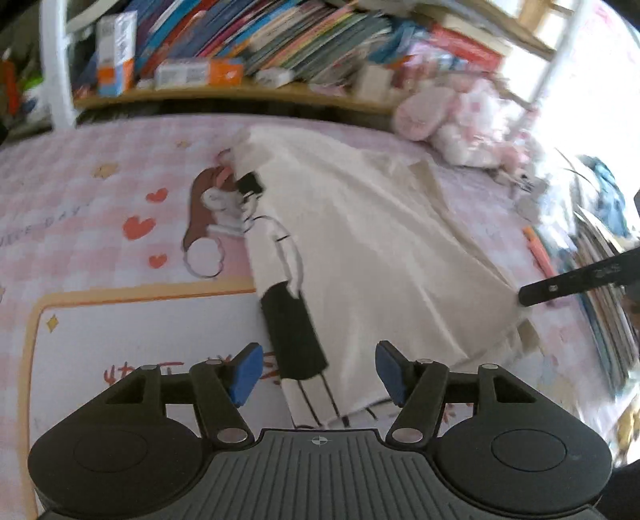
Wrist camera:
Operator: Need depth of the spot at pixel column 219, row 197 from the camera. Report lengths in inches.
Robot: about 11.6 inches
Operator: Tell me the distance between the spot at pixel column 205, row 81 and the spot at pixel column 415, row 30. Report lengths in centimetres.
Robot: about 41.0 centimetres
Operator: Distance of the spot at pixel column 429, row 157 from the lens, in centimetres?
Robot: about 48.4 centimetres
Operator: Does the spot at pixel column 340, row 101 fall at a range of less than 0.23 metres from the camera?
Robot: no
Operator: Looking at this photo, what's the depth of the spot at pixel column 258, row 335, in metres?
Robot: about 0.214 metres
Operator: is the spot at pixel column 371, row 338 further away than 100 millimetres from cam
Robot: yes
